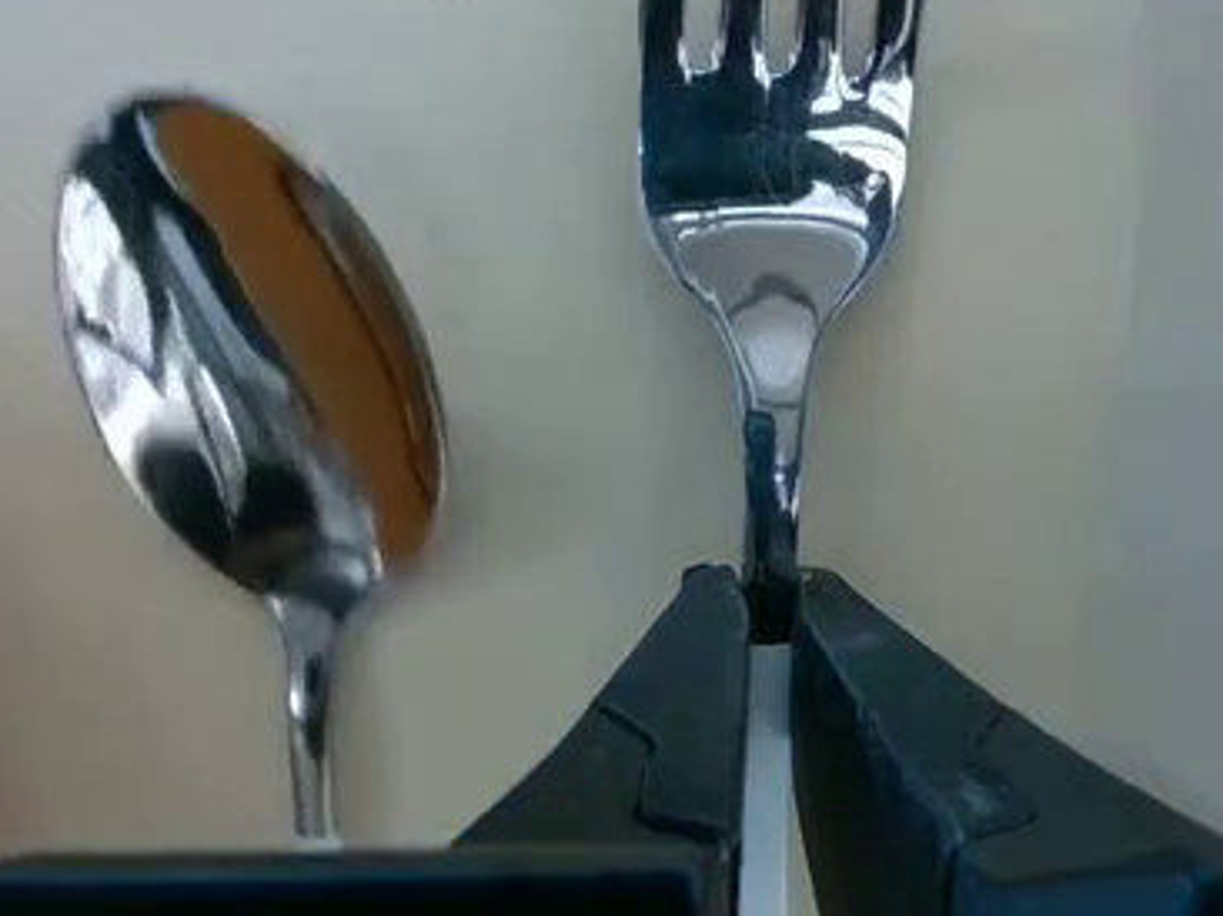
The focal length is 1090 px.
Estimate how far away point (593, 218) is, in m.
0.13
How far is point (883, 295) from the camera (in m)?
0.13
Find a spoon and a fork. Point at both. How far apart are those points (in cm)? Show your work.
Spoon: at (248, 356), depth ≈ 10.9 cm
Fork: at (770, 138), depth ≈ 11.4 cm
Gap across the image ≈ 5.8 cm
Depth gap = 11.4 − 10.9 = 0.5 cm
Distance = √(gap across the image² + depth gap²) = √(5.8² + 0.5²) = 5.8 cm
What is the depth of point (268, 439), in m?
0.11
